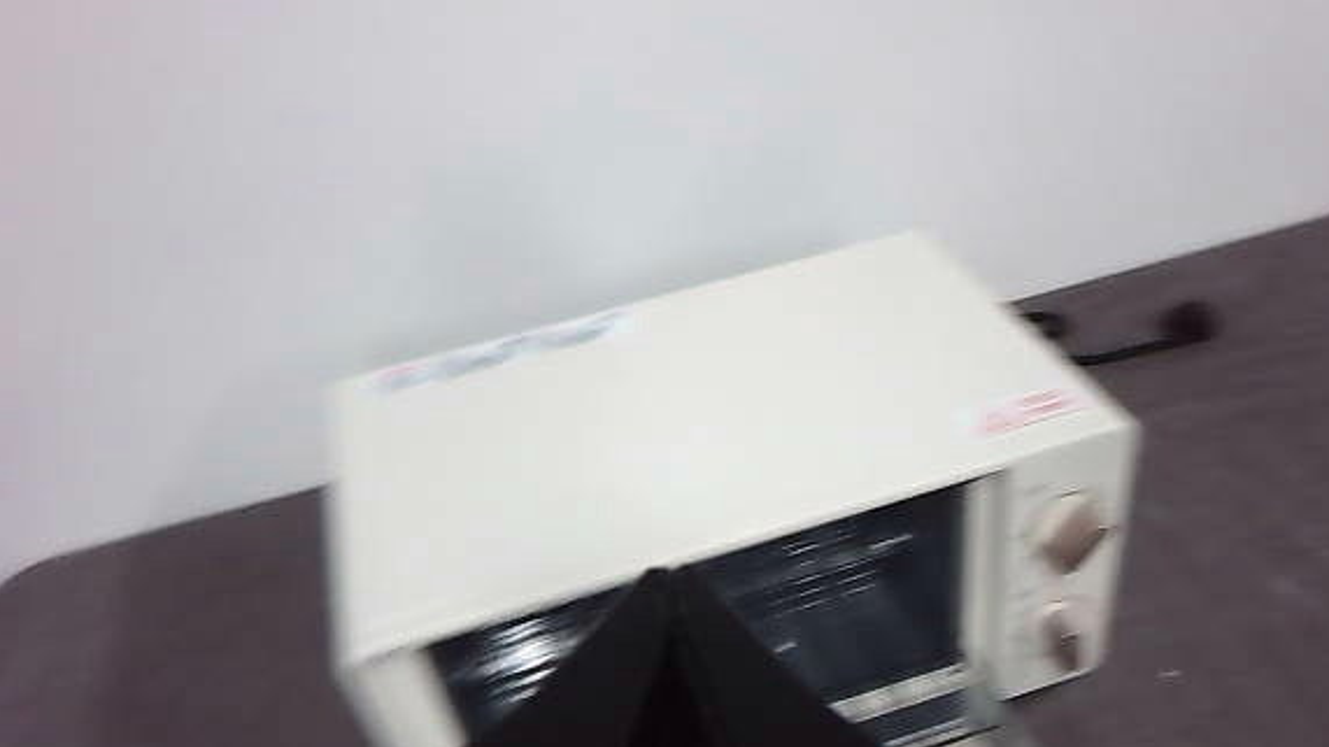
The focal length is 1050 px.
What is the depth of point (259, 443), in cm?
81.5
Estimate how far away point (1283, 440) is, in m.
0.754
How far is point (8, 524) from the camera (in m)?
0.794
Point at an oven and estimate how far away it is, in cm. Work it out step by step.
Pixel: (722, 424)
Opposite edges: (326, 504), (1127, 519)
Size in pixels = sqrt((1127 - 326)**2 + (519 - 504)**2) = 801 px
True size ~ 38.3 cm
Distance = focal length * true size / size in pixels = 1050 * 38.3 / 801 = 50.2 cm
